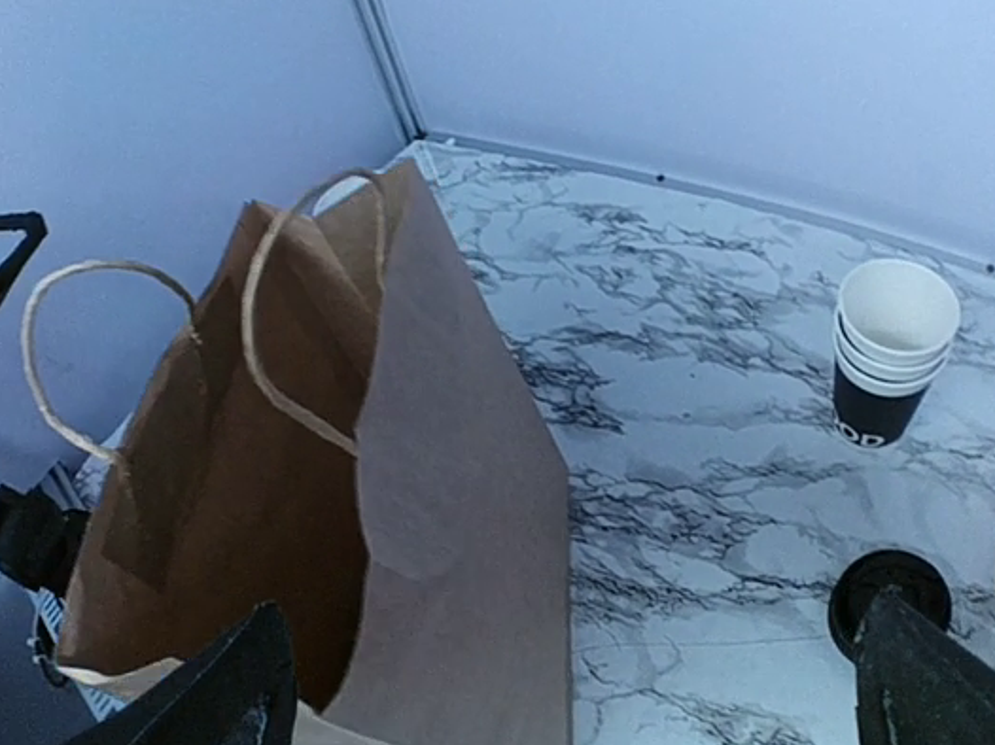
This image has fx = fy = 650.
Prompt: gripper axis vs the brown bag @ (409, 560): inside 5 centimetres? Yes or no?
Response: No

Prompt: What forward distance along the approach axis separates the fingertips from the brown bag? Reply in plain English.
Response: In the pointing direction, the distance still to close between the jaws and the brown bag is 7.9 centimetres.

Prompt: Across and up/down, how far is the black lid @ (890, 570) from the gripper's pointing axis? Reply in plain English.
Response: Aligning the claw with the black lid @ (890, 570) in the gripper's frame takes 22.3 centimetres to the right and 24.1 centimetres down.

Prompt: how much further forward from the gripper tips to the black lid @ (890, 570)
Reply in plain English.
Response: The black lid @ (890, 570) lies ahead of the gripper tips, along the gripper axis, by 21.5 centimetres.

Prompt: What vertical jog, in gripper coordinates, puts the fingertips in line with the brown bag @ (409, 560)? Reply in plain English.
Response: The gripper's vertical error to the brown bag @ (409, 560), expressed in its own frame, is 6.6 centimetres down.

